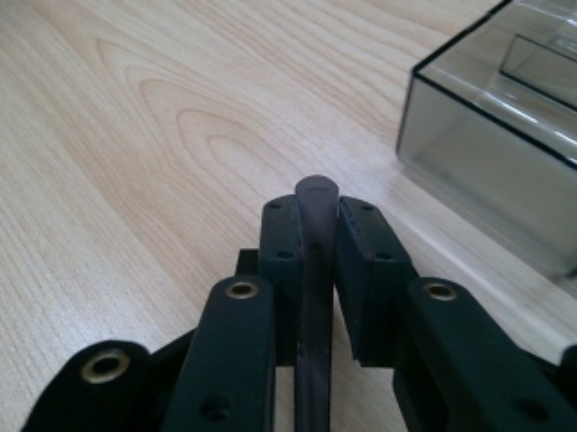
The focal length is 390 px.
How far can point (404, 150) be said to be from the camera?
12.5cm

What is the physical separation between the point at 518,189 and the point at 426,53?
9.9 cm

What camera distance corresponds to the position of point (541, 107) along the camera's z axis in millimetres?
152

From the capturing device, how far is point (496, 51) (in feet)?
0.52

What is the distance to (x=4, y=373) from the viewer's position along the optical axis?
0.375 feet

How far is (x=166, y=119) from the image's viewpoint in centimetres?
16.5

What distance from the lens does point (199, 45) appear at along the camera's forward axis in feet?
0.62

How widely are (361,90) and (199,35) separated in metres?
0.09

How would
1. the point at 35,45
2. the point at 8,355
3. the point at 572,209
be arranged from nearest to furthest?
the point at 572,209, the point at 8,355, the point at 35,45

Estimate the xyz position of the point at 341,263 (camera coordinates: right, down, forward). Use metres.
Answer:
(0.012, 0.011, 0.091)

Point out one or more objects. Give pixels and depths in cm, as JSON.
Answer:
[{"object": "thin dark strip", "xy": [316, 270], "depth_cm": 9.6}]

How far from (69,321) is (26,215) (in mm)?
50

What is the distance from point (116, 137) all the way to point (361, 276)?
0.13 metres

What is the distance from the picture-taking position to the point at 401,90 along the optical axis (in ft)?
0.53

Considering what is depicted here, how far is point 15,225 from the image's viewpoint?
0.14 metres

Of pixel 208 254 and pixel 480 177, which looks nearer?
pixel 480 177

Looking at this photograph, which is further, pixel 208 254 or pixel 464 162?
pixel 208 254

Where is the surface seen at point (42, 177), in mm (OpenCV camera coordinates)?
(-98, -15, 154)
